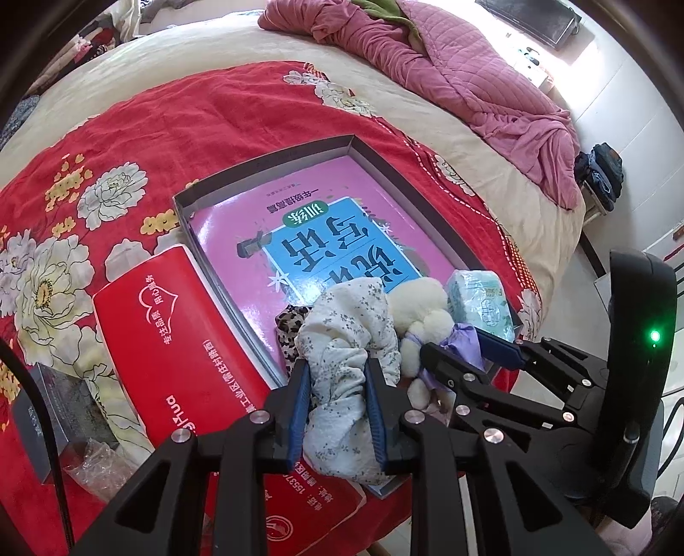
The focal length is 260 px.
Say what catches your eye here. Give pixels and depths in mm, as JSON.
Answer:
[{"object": "floral scrunchie", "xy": [349, 342], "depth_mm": 115}]

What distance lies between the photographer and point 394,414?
0.08 meters

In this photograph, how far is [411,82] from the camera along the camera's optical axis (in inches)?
18.91

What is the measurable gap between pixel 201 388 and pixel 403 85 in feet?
2.44

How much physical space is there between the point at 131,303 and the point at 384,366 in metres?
0.14

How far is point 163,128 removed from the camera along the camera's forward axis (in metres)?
0.26

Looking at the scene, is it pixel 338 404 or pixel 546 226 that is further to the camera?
pixel 546 226

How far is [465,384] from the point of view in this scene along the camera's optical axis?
0.12 m

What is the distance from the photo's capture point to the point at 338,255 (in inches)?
9.46

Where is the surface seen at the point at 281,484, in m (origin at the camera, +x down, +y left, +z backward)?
(0.086, 0.027, -0.098)

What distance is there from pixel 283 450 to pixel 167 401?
0.07 meters

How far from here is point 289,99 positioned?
312 mm

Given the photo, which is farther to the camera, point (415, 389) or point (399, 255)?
point (399, 255)

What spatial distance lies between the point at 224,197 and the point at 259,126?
152 mm

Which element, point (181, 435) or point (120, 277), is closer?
point (181, 435)

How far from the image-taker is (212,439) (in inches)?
2.76

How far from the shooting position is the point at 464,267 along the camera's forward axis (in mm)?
263

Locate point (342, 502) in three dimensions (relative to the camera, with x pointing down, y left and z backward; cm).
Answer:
(10.1, -0.1, -10.2)
